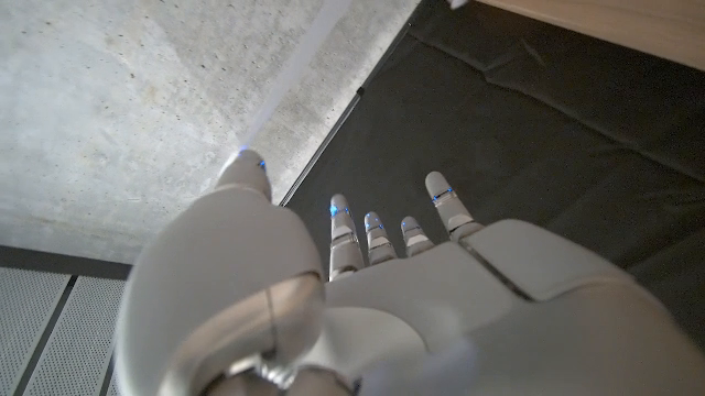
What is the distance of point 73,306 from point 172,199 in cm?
49.9

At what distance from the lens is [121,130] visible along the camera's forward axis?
2.568 ft

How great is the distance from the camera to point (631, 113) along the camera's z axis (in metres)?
0.356

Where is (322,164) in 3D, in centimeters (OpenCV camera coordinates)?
(-9.5, -14.0, 92.9)

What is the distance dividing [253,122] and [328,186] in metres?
0.352

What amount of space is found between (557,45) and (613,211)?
0.307m

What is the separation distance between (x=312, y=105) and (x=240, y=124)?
266 millimetres

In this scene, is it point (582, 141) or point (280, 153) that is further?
point (280, 153)

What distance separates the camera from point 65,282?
0.959 metres

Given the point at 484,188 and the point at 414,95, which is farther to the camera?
the point at 414,95

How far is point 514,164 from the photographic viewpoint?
0.441 meters

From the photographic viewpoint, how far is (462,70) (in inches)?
23.13

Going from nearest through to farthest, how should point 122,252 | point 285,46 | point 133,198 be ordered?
1. point 285,46
2. point 133,198
3. point 122,252

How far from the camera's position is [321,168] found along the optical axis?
92.4cm

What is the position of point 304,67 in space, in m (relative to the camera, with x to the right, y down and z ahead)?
(-0.143, -0.422, 0.822)

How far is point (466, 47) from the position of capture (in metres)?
0.600

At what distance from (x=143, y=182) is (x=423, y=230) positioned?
100.8 centimetres

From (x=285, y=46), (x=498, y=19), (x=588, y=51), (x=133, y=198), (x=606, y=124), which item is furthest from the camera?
(x=133, y=198)

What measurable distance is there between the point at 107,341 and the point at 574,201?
1432 mm

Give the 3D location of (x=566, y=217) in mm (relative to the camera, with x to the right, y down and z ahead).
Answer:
(327, 18, 366)

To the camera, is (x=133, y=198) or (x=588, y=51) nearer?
(x=588, y=51)

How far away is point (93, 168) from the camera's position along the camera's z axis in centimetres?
83.1

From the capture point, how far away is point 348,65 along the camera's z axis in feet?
2.812
